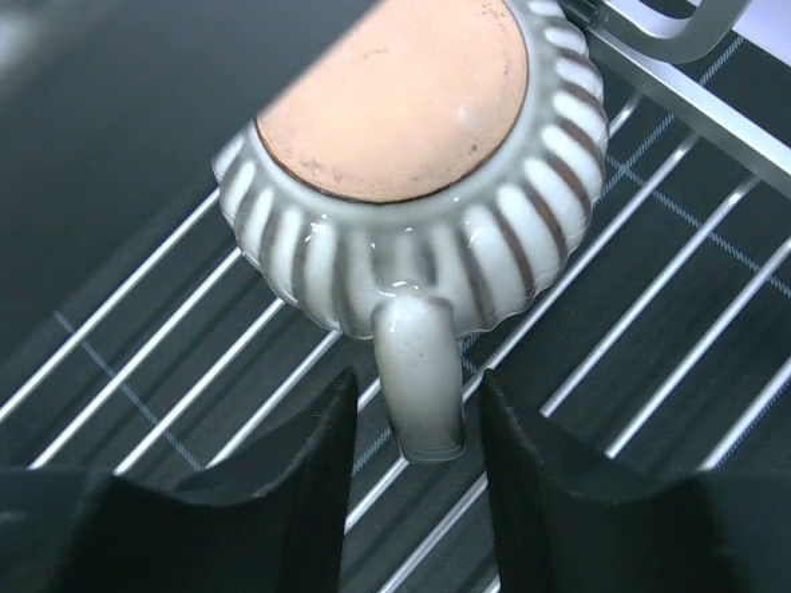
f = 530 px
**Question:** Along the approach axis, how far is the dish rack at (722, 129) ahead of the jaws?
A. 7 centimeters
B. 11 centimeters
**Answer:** A

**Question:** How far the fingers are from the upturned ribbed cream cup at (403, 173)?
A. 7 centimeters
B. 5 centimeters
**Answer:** A

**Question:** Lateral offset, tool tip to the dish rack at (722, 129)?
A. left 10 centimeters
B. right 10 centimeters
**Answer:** B

